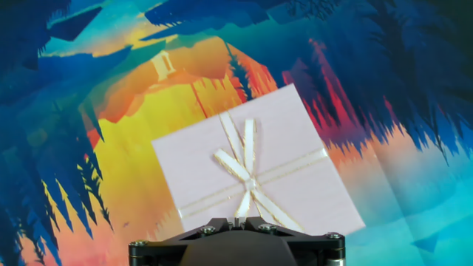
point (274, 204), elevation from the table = 0.090 m.
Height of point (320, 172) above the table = 0.090 m.
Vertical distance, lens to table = 0.399 m.
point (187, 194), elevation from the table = 0.089 m.
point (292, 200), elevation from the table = 0.091 m.
